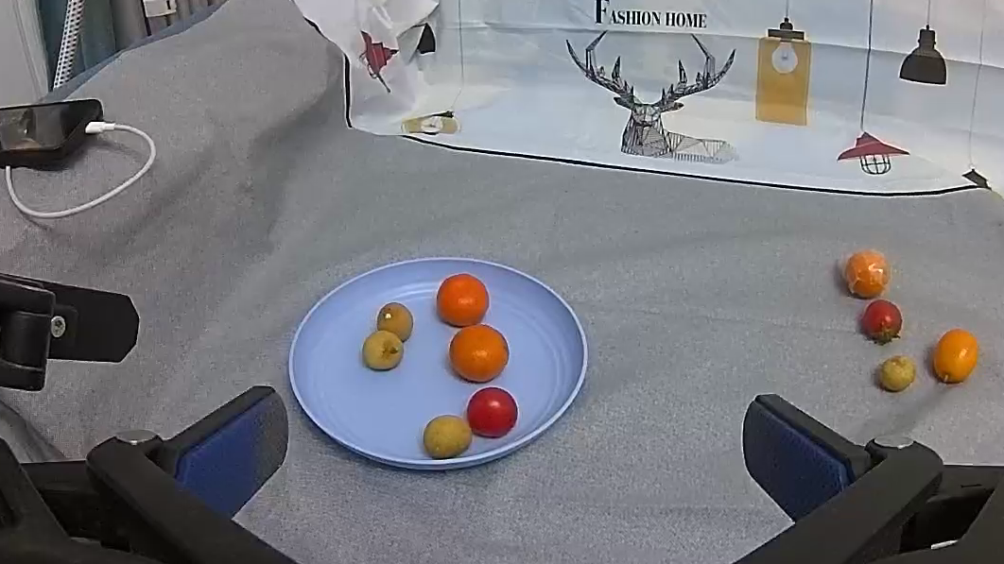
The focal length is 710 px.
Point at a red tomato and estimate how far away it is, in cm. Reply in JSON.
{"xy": [492, 411], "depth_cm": 41.5}
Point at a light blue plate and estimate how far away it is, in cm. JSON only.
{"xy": [333, 390], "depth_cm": 45.2}
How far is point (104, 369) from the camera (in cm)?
40.4
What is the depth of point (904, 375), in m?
0.43
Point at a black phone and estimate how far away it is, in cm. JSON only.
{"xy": [13, 135], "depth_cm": 41.3}
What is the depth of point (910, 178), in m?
0.64
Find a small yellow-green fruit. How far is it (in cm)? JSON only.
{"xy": [896, 372], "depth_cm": 43.6}
